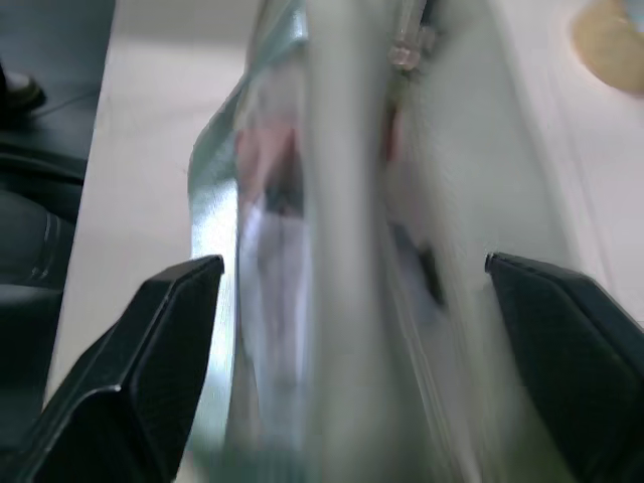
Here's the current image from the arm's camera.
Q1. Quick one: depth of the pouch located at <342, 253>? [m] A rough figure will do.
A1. Around 0.08 m.

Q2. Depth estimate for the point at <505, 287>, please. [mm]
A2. Around 92 mm.

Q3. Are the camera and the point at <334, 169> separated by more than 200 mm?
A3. No.

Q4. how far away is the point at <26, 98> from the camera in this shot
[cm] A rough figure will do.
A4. Around 87 cm.

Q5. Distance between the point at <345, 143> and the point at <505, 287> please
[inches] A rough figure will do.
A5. Around 2 in.

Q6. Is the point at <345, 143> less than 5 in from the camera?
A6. Yes.

